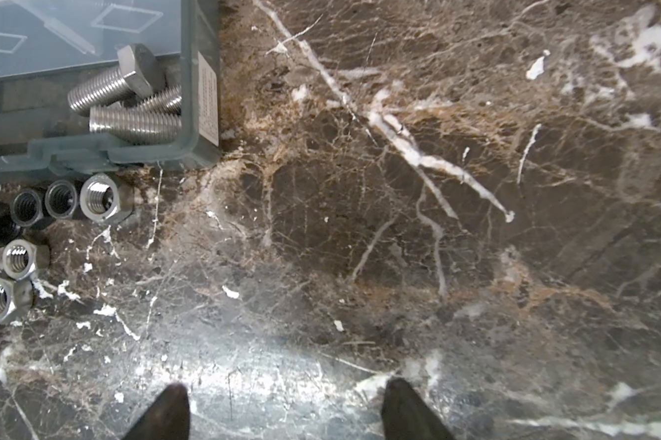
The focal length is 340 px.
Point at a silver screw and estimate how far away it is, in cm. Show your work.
Location: (137, 77)
Endpoints: (68, 94), (159, 64)
Apparent size = √((159 - 68)² + (94 - 64)²) = 96 px
Real size ≈ 5.1 cm
Depth = focal length × real size / apparent size = 340 × 5.1 / 96 = 18.1 cm
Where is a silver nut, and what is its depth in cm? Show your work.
Location: (25, 260)
Endpoints: (2, 259), (49, 259)
Apparent size = 49 - 2 = 47 px
Real size ≈ 2.5 cm
Depth = focal length × real size / apparent size = 340 × 2.5 / 47 = 18.1 cm
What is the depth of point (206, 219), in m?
0.180
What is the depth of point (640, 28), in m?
0.152
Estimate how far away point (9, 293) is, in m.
0.183
